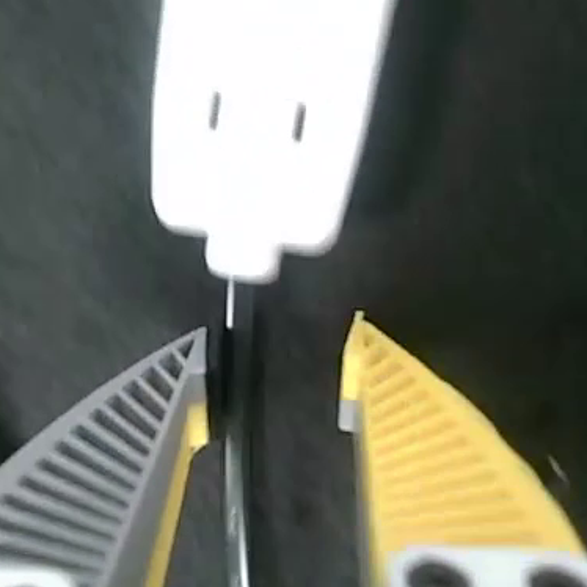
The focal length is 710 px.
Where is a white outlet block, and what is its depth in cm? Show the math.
Pixel: (278, 61)
Endpoints: (156, 64), (374, 92)
Size in the image = sqrt((374 - 156)^2 + (92 - 64)^2) = 220 px
Real size: about 2.9 cm
Depth = focal length * real size / size in the image = 710 * 2.9 / 220 = 9.4 cm
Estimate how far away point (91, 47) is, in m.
0.11
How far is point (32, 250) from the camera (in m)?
0.12
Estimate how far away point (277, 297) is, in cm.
11.9
